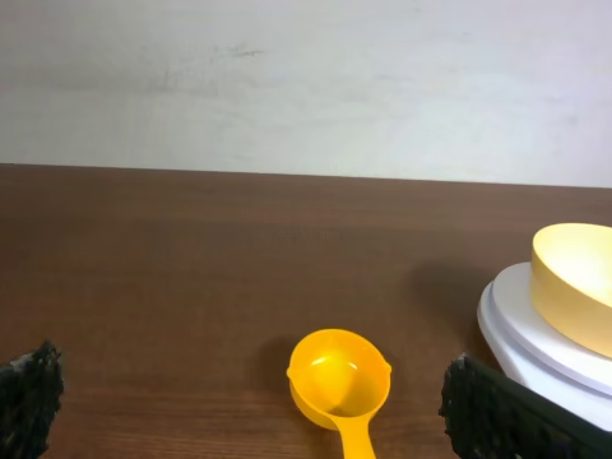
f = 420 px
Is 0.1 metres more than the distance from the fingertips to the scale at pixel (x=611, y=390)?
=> No.
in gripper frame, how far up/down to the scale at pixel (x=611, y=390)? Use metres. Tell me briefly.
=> Shift 0.134 metres down.
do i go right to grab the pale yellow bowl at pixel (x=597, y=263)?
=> Yes.
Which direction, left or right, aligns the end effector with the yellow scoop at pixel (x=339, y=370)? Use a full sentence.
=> The yellow scoop at pixel (x=339, y=370) lies to the gripper's right.
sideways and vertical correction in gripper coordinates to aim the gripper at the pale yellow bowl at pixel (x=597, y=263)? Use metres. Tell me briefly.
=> Go 0.274 metres right and 0.098 metres down.
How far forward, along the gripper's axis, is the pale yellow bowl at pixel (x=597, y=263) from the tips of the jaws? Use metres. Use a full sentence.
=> The fingertips would come level with the pale yellow bowl at pixel (x=597, y=263) after a forward move of 0.216 metres.
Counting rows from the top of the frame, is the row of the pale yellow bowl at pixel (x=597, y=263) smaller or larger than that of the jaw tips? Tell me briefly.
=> The row number is smaller for the pale yellow bowl at pixel (x=597, y=263).
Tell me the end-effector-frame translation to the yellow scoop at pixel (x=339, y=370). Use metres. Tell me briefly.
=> Shift 0.058 metres right, 0.147 metres down and 0.149 metres forward.
